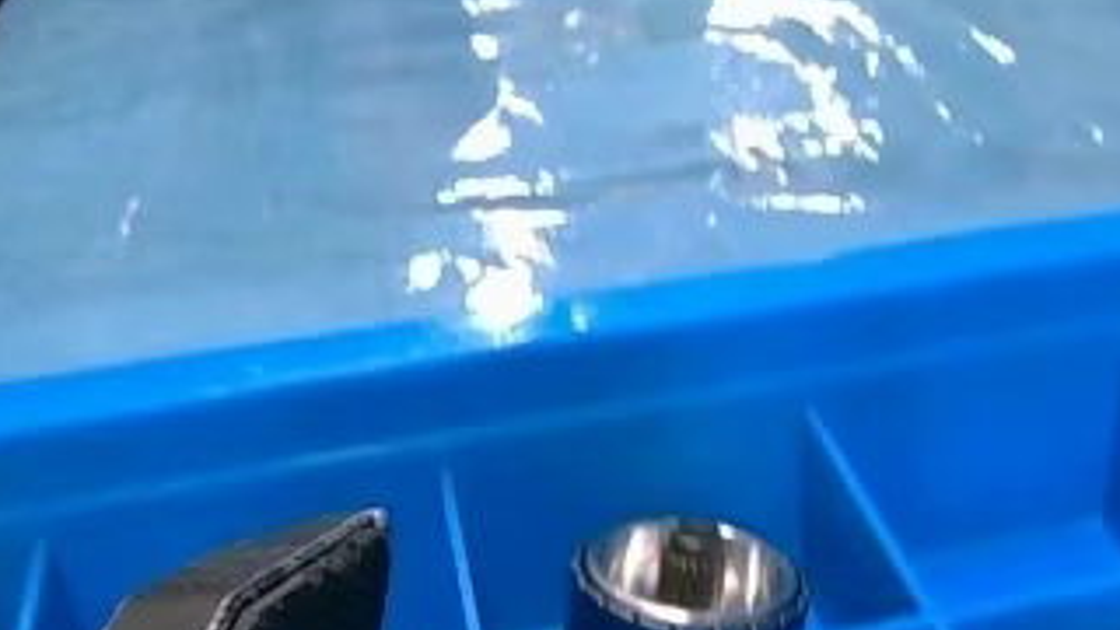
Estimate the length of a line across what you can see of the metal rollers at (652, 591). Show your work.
True size ≈ 3.1 cm
Endpoints: (565, 611), (791, 560)
Size in pixels = √((791 - 565)² + (611 - 560)²) = 232 px
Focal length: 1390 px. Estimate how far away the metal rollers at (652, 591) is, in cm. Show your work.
Depth = focal length × true size / size in pixels = 1390 × 3.1 / 232 = 18.6 cm
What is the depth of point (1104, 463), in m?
0.220
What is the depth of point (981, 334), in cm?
20.5
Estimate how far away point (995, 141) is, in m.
0.396
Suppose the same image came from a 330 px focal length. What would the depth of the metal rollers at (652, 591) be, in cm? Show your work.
Depth = focal length × true size / size in pixels = 330 × 3.1 / 232 = 4.4 cm
